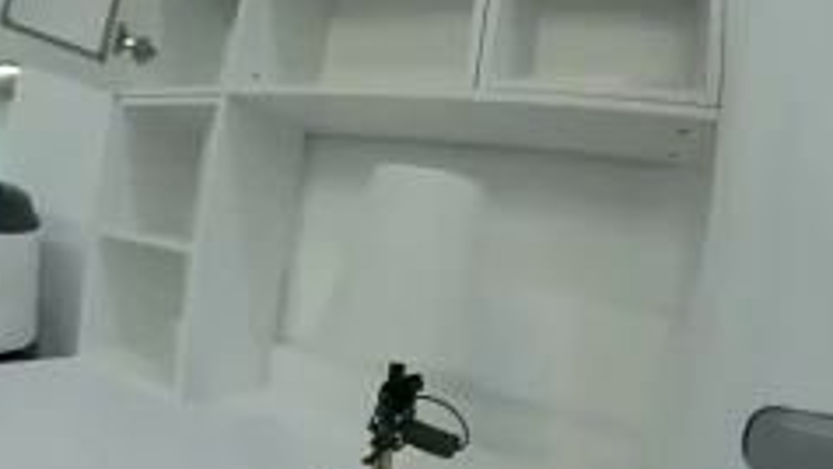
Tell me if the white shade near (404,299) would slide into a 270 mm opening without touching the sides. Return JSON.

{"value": true}

